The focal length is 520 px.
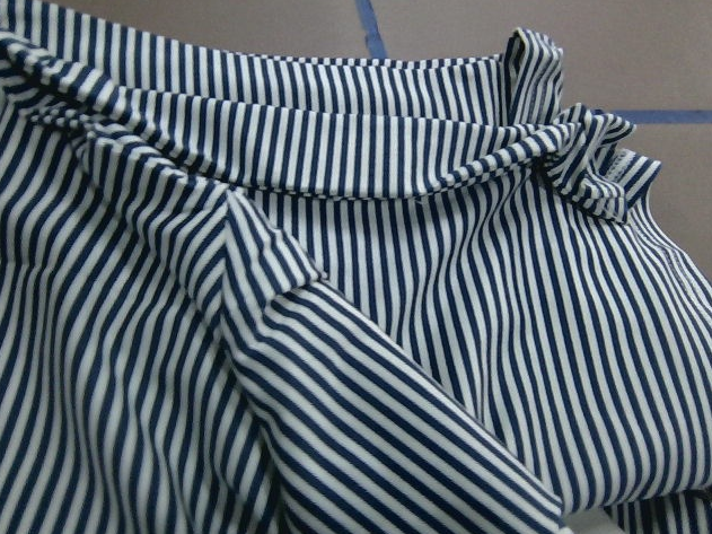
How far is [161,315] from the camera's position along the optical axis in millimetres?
184

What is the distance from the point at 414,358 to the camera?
20.5cm

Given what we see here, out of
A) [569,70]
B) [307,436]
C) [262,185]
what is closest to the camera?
[307,436]

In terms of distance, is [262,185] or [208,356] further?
[262,185]

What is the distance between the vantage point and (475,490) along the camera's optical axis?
0.529 feet

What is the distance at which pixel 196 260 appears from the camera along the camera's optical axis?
179mm

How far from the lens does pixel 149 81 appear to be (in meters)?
0.227

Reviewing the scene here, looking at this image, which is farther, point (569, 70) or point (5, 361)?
point (569, 70)

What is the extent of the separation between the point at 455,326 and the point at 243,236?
91 mm

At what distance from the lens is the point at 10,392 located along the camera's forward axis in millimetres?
175

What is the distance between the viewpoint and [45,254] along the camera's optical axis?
0.186 metres

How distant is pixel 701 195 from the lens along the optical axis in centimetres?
29.8

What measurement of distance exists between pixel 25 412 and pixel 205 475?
63 mm

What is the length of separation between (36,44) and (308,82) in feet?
0.380

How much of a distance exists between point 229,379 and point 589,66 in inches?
11.35

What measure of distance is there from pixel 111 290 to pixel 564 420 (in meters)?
0.175

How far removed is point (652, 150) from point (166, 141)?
268mm

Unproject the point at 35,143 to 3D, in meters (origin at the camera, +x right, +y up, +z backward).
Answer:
(-0.124, 0.048, -0.201)

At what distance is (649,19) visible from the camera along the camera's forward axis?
35.6 cm

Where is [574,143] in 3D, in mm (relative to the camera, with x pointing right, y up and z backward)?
(101, 57, -240)

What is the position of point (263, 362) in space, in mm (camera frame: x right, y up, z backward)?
(-29, -30, -166)

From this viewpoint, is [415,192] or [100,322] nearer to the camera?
[100,322]

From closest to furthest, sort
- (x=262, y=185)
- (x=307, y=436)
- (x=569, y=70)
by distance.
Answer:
1. (x=307, y=436)
2. (x=262, y=185)
3. (x=569, y=70)
